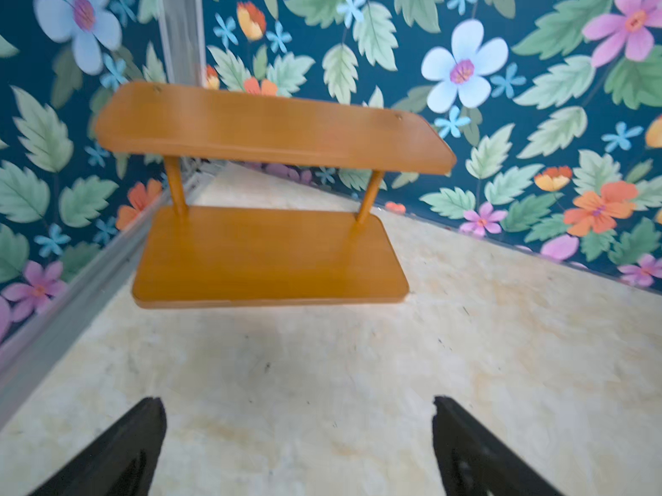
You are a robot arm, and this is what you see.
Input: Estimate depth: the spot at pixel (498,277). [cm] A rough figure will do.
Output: 41 centimeters
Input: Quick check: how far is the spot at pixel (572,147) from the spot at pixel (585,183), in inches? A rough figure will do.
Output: 2 inches
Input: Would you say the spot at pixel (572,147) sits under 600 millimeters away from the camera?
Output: yes
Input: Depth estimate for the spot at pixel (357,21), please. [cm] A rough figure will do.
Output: 33 centimeters
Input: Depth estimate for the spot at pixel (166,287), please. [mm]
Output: 270 millimeters
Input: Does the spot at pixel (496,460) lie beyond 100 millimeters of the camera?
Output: no
